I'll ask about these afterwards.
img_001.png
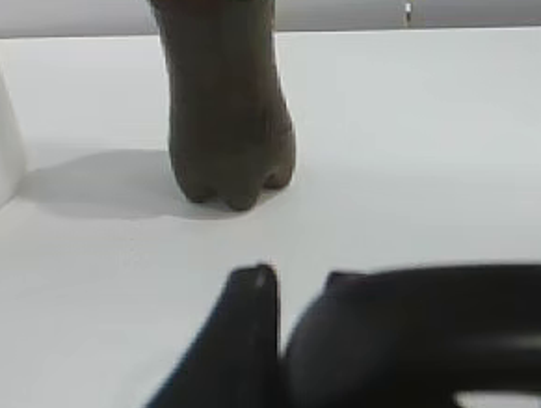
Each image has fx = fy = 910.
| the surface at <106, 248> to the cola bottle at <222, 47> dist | 10.6 cm. |
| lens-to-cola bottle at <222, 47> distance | 39.7 cm. |
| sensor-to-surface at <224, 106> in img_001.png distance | 41.3 cm. |
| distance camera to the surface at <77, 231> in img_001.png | 43.7 cm. |
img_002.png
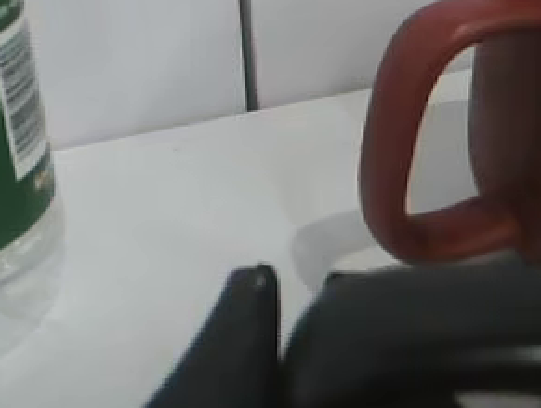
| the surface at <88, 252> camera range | 22.2 cm. |
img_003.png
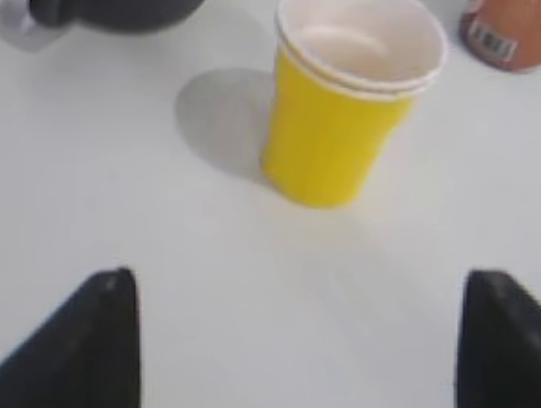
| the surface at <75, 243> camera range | 36.0 cm. |
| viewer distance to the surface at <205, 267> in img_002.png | 21.5 cm. |
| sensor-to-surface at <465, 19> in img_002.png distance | 17.1 cm. |
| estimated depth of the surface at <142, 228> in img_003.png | 37.2 cm. |
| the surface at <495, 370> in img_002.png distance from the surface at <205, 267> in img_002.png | 14.4 cm. |
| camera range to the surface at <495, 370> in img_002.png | 7.5 cm. |
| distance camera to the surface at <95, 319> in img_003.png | 10.3 cm. |
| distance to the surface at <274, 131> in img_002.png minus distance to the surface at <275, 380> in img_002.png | 18.3 cm. |
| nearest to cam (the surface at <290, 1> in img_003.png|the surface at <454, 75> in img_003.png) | The surface at <290, 1> in img_003.png. |
